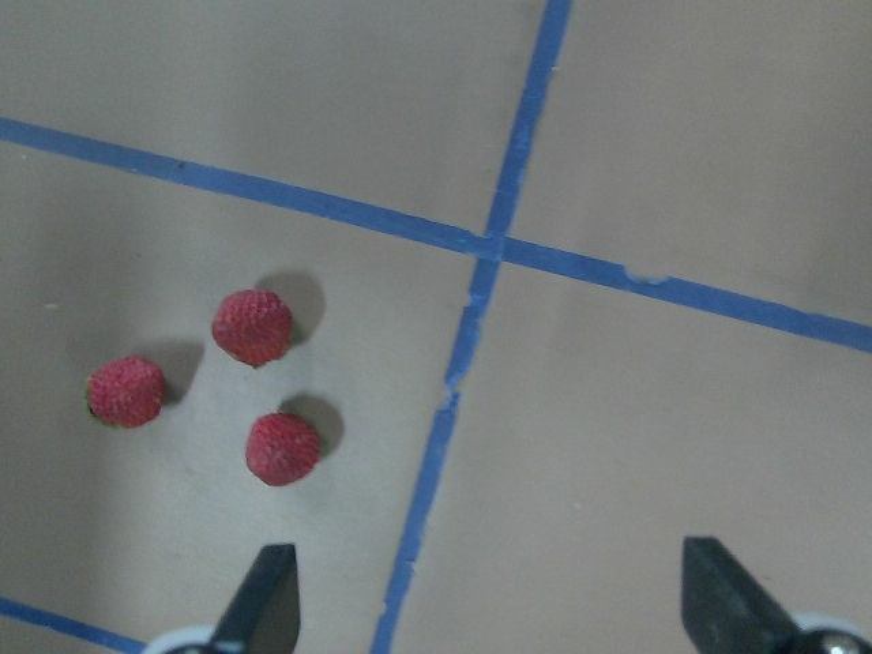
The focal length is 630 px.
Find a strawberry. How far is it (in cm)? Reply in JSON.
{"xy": [126, 391], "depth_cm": 26.2}
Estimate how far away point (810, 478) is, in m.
0.26
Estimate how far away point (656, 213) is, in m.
0.25
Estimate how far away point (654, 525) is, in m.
0.27
